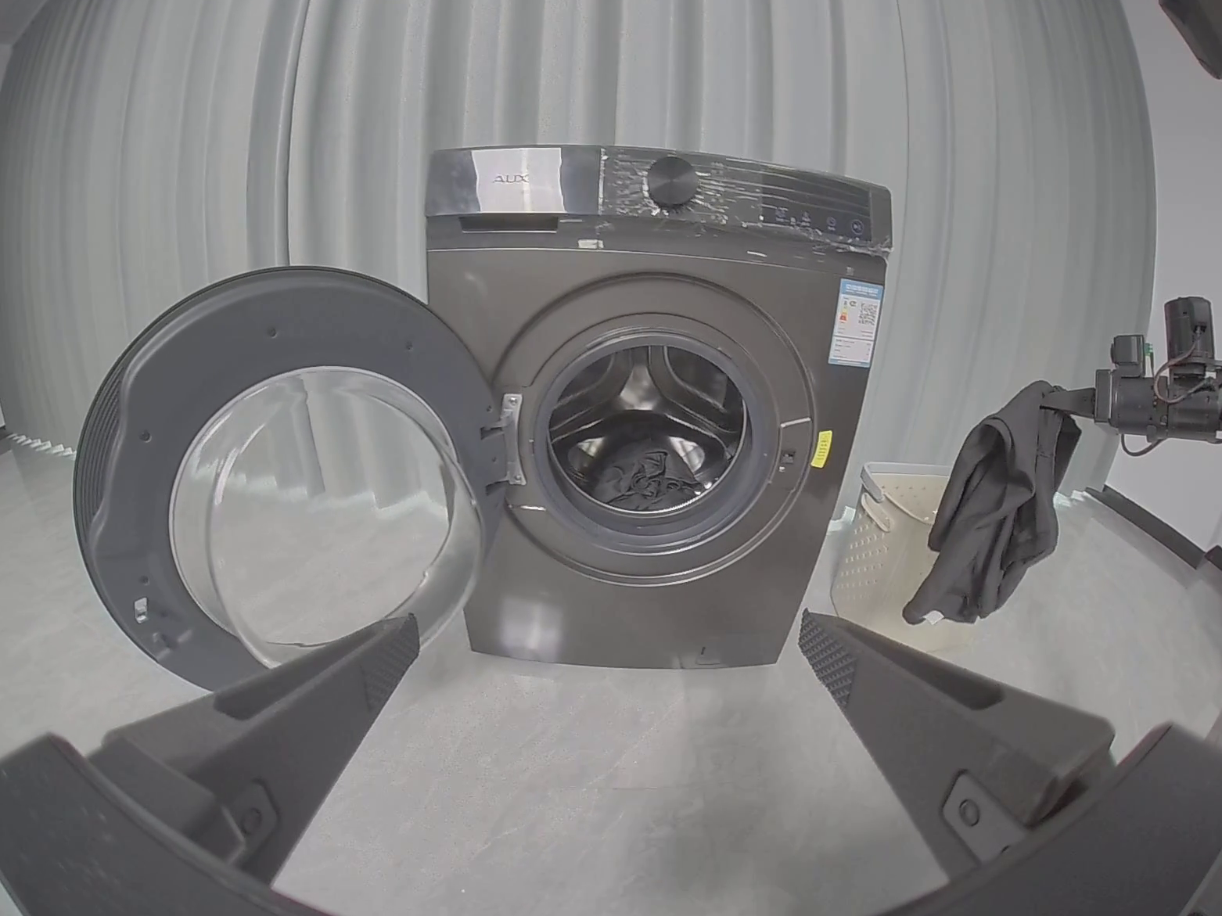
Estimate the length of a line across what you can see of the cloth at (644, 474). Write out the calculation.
Real size ~ 18.9 cm
Edges: (594, 485), (688, 466)
Size in pixels = sqrt((688 - 594)**2 + (485 - 466)**2) = 96 px
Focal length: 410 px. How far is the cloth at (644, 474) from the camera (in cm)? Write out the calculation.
Depth = focal length * real size / size in pixels = 410 * 18.9 / 96 = 80.7 cm
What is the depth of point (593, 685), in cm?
68.0
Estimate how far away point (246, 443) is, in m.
0.262
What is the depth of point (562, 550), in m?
0.616
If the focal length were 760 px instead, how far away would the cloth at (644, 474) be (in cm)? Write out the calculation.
Depth = focal length * real size / size in pixels = 760 * 18.9 / 96 = 149.6 cm
